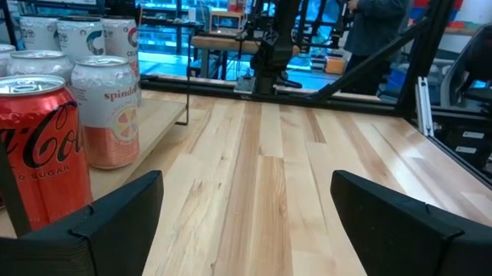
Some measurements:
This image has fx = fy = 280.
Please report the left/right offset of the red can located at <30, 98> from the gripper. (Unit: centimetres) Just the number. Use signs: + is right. -14.7
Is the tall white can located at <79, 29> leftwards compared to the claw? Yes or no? yes
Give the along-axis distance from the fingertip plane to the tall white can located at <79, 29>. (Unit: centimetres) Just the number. 29.0
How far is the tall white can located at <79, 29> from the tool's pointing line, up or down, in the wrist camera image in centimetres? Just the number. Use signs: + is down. -6.4
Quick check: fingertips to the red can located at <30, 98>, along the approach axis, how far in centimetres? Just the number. 9.4
